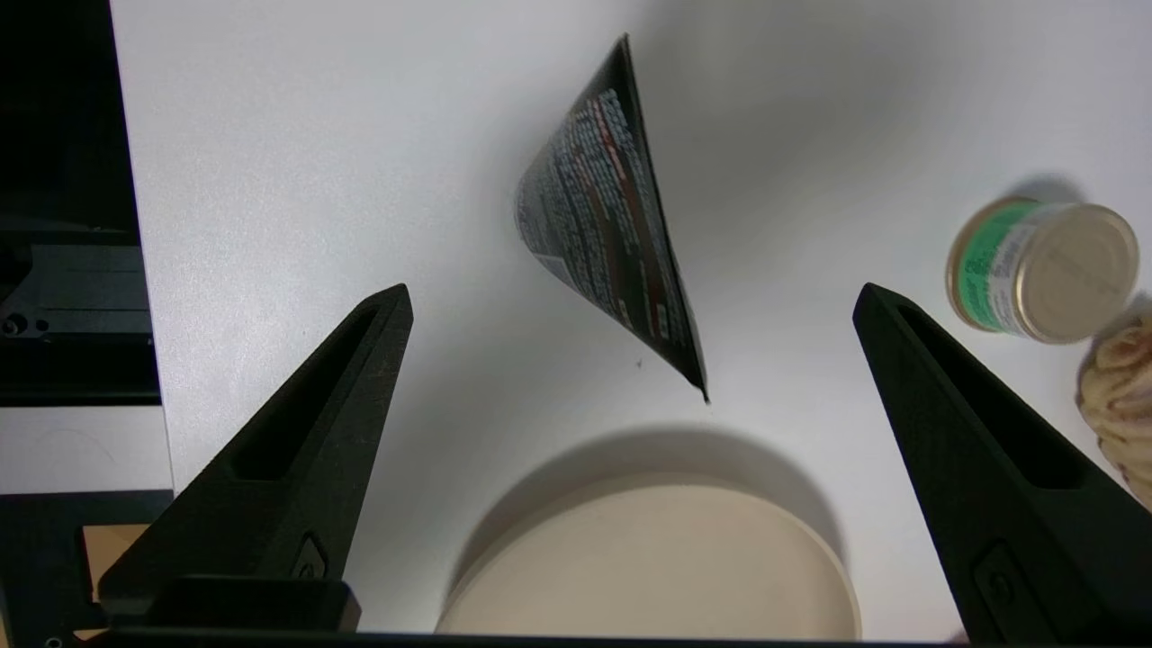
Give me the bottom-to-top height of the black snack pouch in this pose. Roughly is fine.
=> Around 5 inches.
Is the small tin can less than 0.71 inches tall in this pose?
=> No.
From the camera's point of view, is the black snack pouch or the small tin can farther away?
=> The small tin can.
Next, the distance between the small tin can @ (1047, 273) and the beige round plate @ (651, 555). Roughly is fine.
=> Around 9 inches.
